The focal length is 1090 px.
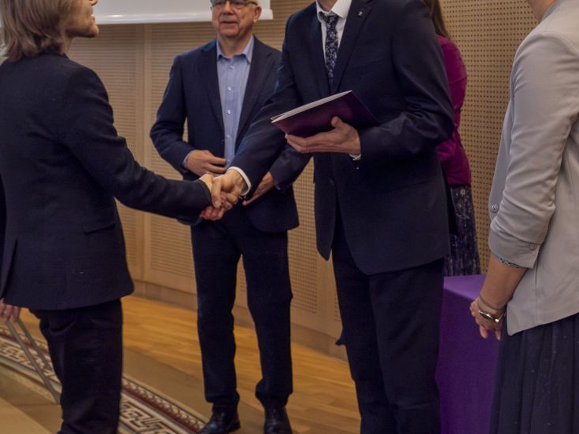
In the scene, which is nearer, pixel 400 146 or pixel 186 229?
pixel 400 146

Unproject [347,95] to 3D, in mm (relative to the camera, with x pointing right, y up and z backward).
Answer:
(139, 291, -2635)

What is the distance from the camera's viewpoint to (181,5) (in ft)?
20.7

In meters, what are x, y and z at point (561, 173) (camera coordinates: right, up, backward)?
(0.53, 0.09, -2.14)

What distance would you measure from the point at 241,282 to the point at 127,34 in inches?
73.3

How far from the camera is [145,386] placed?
16.3ft

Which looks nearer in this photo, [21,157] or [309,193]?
[21,157]

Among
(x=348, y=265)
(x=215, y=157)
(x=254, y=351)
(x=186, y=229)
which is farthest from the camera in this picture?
(x=186, y=229)

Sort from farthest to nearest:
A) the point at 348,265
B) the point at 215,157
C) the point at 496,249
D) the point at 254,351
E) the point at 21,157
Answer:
the point at 254,351
the point at 215,157
the point at 348,265
the point at 21,157
the point at 496,249

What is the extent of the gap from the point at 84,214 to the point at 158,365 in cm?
285

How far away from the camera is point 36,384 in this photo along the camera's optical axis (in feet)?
16.4

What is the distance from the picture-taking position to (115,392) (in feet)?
9.00

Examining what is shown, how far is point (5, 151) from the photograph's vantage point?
2.60m

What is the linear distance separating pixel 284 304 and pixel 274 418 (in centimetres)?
45

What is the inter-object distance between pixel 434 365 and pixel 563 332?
864 millimetres

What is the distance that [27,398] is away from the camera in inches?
189

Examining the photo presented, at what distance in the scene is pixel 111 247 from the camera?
2661 millimetres

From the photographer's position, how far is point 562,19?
6.93 feet

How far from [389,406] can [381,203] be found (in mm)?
615

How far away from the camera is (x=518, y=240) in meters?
2.14

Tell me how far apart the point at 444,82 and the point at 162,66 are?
13.8 ft

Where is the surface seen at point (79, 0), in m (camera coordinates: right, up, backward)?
(-0.50, 0.51, -2.61)

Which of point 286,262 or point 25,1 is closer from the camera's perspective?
point 25,1
